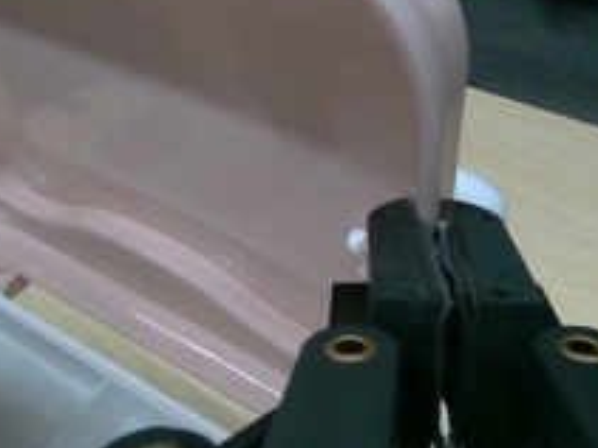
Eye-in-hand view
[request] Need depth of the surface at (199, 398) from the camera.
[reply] ~13.1 inches.
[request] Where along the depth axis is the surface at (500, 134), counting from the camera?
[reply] ~18.6 inches.
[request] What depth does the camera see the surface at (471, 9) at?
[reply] ~70.3 inches.
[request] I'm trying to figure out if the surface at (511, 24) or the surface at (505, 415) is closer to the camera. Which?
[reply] The surface at (505, 415).
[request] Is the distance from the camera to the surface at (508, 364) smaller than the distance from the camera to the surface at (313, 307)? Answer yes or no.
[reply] Yes.
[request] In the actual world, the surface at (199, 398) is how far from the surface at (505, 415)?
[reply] ~10.9 inches.
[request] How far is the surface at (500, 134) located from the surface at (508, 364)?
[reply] ~16.9 inches.
